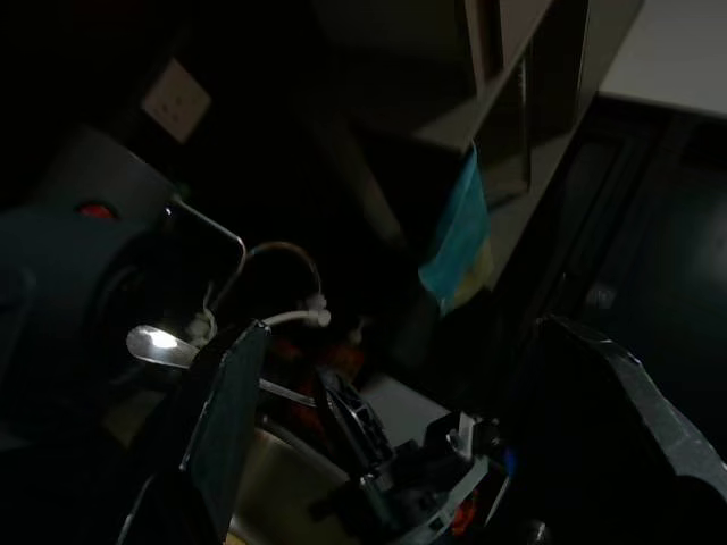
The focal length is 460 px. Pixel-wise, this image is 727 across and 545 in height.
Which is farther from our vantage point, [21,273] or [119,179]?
[119,179]

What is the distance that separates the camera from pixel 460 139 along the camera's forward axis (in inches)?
25.83

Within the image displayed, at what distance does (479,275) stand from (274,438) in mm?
556

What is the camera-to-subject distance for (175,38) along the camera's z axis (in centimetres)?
61.8

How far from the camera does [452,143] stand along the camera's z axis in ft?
2.16

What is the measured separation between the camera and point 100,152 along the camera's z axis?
0.49m

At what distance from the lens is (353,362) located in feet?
3.35

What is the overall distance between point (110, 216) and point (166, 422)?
49.5 centimetres

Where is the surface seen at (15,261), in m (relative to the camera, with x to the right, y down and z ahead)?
(-0.246, -0.004, 0.317)

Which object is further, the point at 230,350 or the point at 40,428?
the point at 40,428

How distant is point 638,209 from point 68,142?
1.16m

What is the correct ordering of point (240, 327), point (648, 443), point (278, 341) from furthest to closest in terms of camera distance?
point (278, 341)
point (240, 327)
point (648, 443)

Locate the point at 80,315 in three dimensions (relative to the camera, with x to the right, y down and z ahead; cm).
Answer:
(-19.6, 3.3, 31.1)

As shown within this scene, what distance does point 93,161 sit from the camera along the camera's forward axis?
484mm

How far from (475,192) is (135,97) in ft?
1.71

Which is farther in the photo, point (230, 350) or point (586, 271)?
point (586, 271)

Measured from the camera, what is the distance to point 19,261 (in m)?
0.32

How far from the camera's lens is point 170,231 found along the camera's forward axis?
24.55 inches

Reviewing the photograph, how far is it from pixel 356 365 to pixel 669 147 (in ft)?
3.09

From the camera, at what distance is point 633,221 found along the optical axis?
1.11 m

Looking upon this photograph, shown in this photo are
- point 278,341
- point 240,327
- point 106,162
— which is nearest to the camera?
point 240,327

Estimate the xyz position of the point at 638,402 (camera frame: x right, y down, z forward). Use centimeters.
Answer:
(4.2, 2.1, 7.0)
